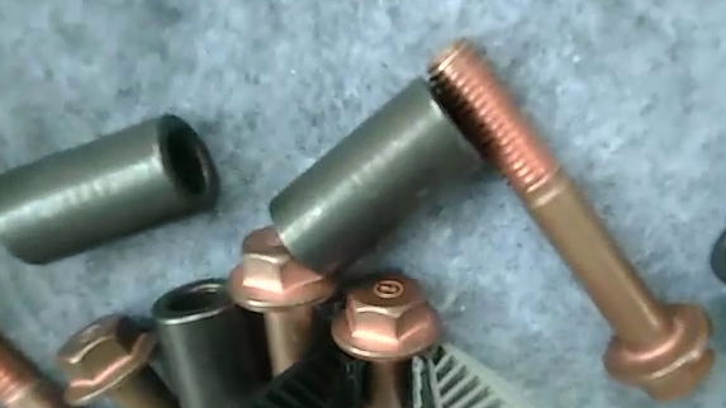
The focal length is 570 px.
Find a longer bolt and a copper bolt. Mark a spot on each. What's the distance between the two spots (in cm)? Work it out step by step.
Longer bolt: at (32, 401), depth ~ 12.5 cm
Copper bolt: at (656, 352), depth ~ 10.7 cm
Gap in the image plane ~ 12.9 cm
Depth gap = 12.5 - 10.7 = 1.8 cm
Straight-line distance = sqrt(gap in the image plane**2 + depth gap**2) = sqrt(12.9**2 + 1.8**2) = 13.0 cm
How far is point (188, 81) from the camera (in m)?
0.103
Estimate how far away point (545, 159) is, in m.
0.099
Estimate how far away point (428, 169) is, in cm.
9.3
